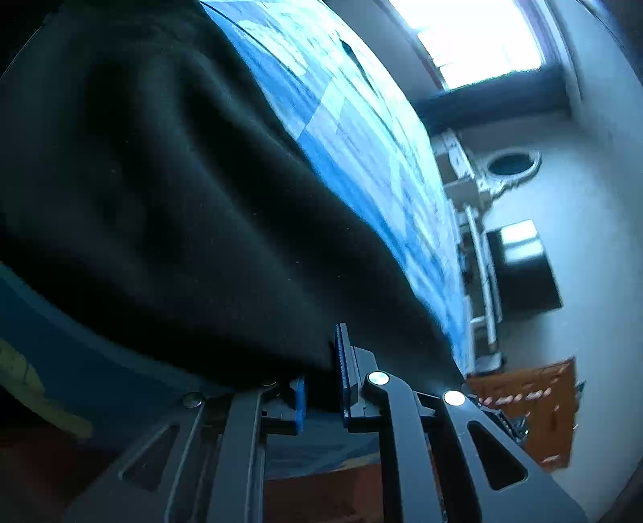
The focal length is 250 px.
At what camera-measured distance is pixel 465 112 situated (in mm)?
2113

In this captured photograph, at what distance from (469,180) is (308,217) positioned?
7.425 ft

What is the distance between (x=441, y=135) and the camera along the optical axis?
2374mm

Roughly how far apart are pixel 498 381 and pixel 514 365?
0.448 m

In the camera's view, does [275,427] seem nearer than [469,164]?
Yes

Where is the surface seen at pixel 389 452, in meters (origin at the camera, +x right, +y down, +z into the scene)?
(0.016, 0.044, 0.046)

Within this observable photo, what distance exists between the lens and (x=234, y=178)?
4.75 inches

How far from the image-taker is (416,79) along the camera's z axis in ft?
6.844

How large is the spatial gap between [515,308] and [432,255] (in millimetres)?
1307

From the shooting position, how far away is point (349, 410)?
64 mm

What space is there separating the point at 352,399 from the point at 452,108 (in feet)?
10.449

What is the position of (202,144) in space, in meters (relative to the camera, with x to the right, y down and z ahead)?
(-0.064, -0.066, 0.107)

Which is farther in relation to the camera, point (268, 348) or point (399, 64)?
point (399, 64)

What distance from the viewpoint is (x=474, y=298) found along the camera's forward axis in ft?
4.803

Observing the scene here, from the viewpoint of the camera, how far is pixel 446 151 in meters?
2.191

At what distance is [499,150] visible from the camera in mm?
2092

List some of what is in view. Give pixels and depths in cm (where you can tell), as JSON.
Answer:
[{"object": "bright window", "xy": [474, 36]}, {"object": "dark box", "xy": [522, 274], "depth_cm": 130.7}, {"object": "round mirror", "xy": [510, 165]}, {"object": "blue patterned sheet", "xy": [361, 141]}]

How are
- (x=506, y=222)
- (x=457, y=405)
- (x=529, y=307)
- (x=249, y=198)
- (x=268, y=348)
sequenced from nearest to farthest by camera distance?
(x=457, y=405), (x=268, y=348), (x=249, y=198), (x=529, y=307), (x=506, y=222)
